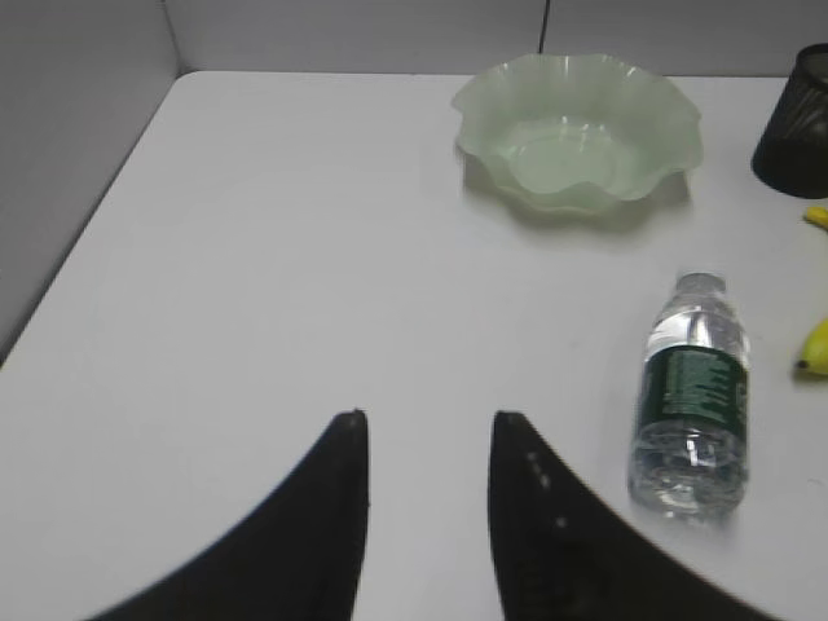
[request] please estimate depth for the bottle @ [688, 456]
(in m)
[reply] 0.34 m.
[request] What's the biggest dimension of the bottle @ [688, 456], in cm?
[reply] It's about 16 cm long.
